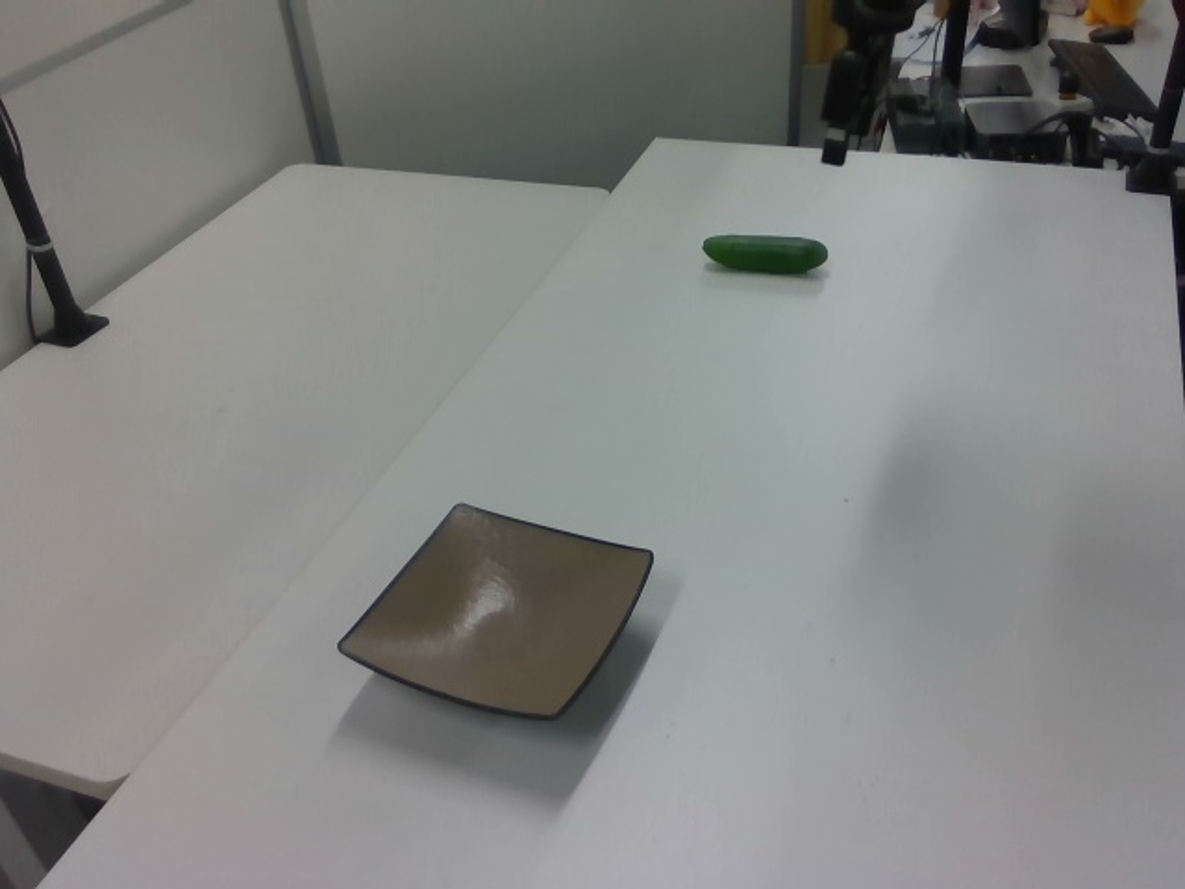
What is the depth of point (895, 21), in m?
0.98
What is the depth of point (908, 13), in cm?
98.6
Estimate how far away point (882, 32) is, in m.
0.99
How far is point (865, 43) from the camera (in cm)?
99.3
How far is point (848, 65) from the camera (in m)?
0.98
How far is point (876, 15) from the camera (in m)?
0.98
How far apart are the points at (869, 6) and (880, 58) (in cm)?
5.3
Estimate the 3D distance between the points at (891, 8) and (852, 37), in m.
0.04
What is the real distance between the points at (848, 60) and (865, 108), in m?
0.13
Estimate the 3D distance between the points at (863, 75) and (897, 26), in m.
0.05
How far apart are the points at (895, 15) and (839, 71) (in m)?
0.07
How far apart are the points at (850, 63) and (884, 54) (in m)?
0.08
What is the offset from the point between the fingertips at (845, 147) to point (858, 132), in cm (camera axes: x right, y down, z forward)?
2.0, -2.3, 3.1
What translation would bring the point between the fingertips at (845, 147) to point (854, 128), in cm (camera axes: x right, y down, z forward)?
1.6, -2.6, 3.1
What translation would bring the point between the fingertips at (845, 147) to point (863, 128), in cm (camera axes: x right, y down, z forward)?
2.4, -2.5, 2.7
